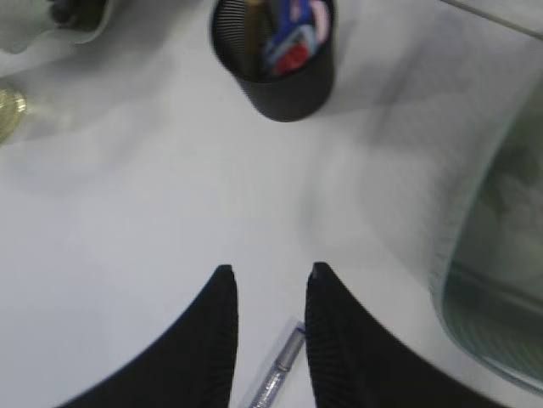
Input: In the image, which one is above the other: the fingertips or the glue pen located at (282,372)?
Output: the fingertips
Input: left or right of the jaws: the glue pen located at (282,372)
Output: right
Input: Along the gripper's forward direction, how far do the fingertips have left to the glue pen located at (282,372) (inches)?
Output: 5.6
